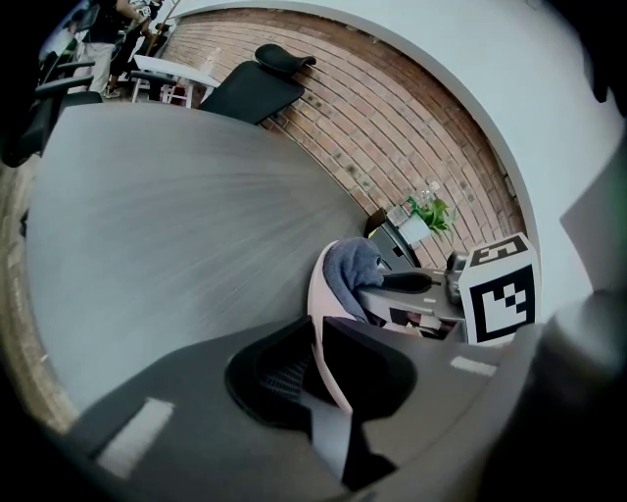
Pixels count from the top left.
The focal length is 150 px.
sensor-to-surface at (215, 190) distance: 153 mm
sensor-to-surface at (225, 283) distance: 108 mm
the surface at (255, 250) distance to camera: 148 mm
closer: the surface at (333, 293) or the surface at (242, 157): The surface at (333, 293)
